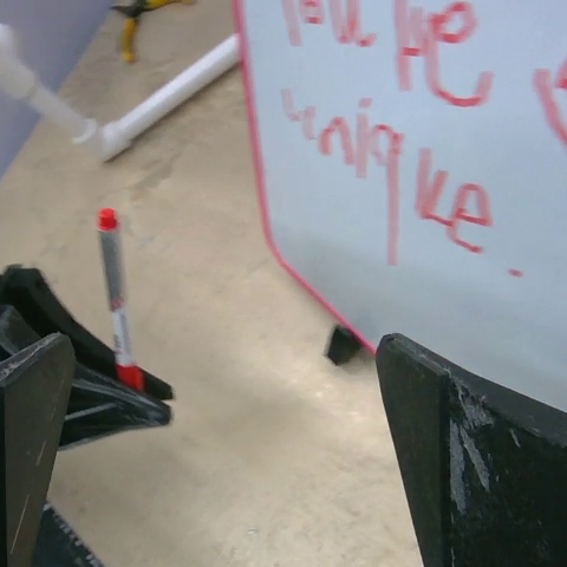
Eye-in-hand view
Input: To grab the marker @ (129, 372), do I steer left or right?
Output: Left.
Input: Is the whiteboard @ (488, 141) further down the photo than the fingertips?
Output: No.
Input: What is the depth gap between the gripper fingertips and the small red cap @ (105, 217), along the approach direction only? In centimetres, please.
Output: 11.5 cm.
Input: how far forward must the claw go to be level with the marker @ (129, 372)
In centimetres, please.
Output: 9.5 cm.
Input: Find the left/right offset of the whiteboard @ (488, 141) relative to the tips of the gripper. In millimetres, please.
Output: Right 93 mm.
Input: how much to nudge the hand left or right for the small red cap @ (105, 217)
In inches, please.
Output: Left 2.3 in.
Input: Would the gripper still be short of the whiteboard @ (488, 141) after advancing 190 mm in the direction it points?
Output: No.
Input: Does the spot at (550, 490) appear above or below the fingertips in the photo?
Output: Below.
